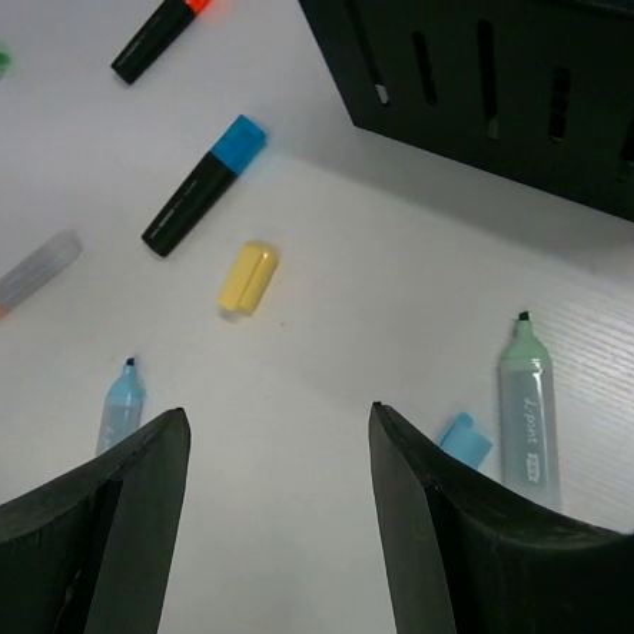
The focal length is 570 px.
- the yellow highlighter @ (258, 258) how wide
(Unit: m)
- Roughly 0.023 m.
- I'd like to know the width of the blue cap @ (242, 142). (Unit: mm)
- Roughly 33 mm.
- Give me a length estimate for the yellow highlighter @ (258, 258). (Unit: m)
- Roughly 0.044 m.
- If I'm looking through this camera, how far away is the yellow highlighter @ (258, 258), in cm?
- Roughly 33.4 cm.
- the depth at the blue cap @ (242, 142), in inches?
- Roughly 14.1 in.
